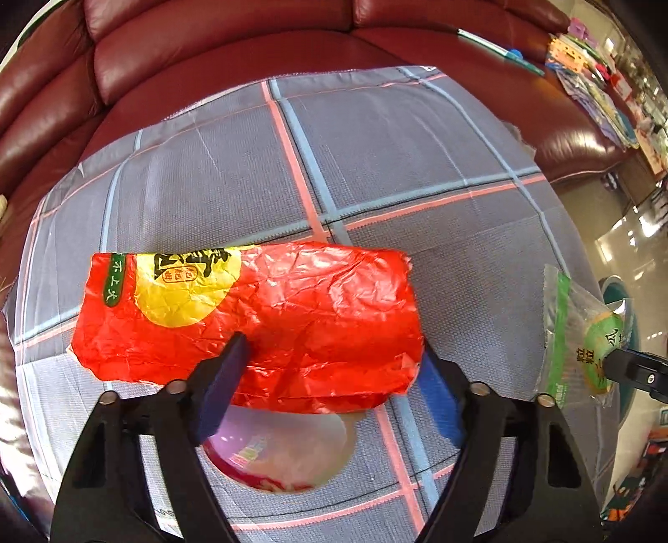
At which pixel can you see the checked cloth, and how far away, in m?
(375, 158), 0.163 m

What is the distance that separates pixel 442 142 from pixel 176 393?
0.226m

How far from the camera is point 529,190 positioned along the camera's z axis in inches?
6.12

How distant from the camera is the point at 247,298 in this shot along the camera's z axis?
11.9 centimetres

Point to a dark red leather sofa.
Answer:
(250,37)

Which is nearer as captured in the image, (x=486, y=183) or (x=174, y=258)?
(x=174, y=258)

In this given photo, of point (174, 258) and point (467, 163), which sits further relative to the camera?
point (467, 163)

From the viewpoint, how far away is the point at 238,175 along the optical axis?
159 millimetres

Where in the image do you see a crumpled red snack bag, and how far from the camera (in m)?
[250, 321], 0.114 m

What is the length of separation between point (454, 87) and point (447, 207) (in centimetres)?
18.0

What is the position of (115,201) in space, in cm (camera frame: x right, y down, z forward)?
(-18.0, -5.9, 15.8)

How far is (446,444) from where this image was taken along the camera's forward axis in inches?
3.96

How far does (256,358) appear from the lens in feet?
0.351

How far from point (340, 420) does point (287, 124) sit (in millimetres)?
204

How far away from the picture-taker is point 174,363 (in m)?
0.106

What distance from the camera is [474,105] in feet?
0.628

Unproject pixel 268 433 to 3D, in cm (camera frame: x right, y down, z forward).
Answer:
(-2.8, 7.8, 10.4)

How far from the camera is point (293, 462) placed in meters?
0.099

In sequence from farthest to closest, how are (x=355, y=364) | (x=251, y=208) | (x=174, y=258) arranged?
(x=251, y=208) → (x=174, y=258) → (x=355, y=364)

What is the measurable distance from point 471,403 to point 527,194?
18.2cm
